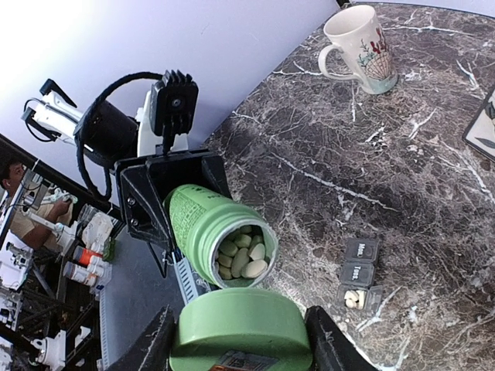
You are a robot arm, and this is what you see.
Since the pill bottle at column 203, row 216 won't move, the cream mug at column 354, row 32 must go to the left in the image to meet it.
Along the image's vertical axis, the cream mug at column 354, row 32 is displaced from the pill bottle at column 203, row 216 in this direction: up.
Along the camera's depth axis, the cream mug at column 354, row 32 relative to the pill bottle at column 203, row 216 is farther.
